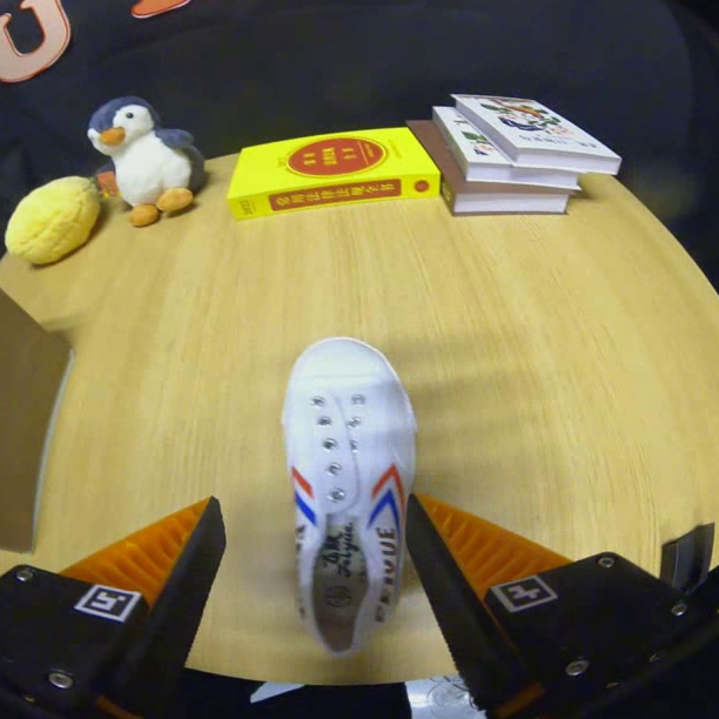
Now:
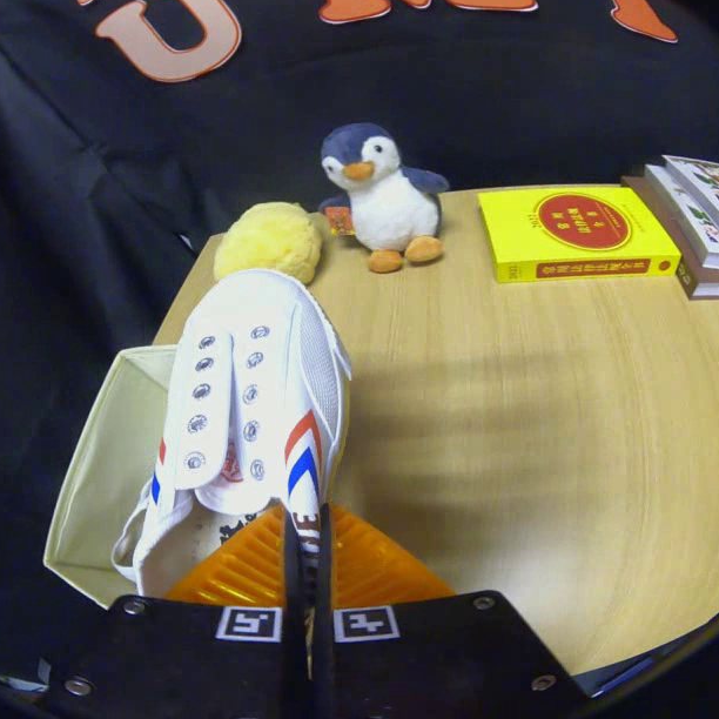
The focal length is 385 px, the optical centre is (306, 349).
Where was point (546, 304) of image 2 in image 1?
[277, 234]
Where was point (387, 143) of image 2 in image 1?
[139, 110]
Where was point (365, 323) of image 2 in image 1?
[112, 270]
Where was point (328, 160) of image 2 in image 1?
[90, 130]
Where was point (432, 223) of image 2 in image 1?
[183, 175]
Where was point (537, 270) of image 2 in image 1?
[270, 202]
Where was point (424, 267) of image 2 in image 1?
[178, 216]
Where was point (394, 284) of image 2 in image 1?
[152, 235]
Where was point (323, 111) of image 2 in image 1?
[127, 93]
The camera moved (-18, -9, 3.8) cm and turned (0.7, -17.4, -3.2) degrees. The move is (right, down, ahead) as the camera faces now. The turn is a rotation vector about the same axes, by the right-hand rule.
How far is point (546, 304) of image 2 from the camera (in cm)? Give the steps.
Same point in image 1: (277, 234)
Lens distortion: too large to triangulate
Estimated depth ~ 39.3 cm
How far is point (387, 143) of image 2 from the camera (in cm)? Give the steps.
Same point in image 1: (139, 110)
Lens distortion: too large to triangulate
Estimated depth ~ 41.7 cm
